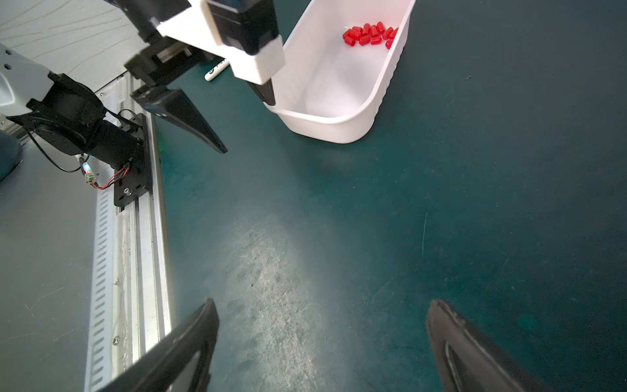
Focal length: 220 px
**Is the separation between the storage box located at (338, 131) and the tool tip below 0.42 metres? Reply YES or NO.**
YES.

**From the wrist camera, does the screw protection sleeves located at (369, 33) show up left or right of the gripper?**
In this image, the screw protection sleeves located at (369, 33) sit on the gripper's right.

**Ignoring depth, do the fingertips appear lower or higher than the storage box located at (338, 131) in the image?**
In the image, the fingertips appear lower than the storage box located at (338, 131).

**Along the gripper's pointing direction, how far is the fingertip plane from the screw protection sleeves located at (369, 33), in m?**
For the fingertips to be even with the screw protection sleeves located at (369, 33), the arm must advance 0.395 metres.

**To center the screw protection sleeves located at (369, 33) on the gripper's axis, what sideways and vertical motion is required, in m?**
To center the screw protection sleeves located at (369, 33) on the tool axis, the gripper moves 0.086 metres to the right and 0.147 metres up.

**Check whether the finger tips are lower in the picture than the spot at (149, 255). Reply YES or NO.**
YES.

